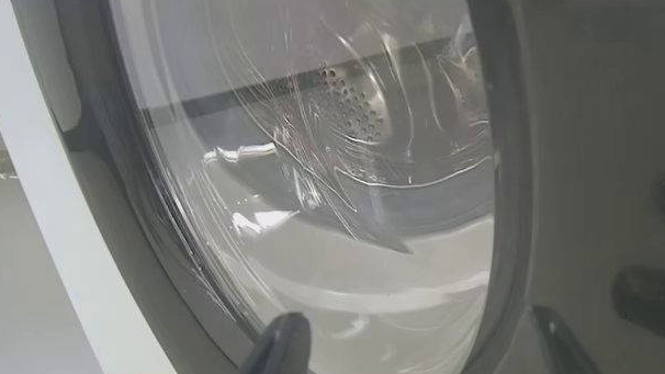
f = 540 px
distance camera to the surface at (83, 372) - 77.8 centimeters.
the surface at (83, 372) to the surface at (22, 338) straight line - 13.9 centimeters.
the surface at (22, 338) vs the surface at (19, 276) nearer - The surface at (22, 338).
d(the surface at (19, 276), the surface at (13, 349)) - 19.5 centimeters.
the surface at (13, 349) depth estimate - 83.2 centimeters.
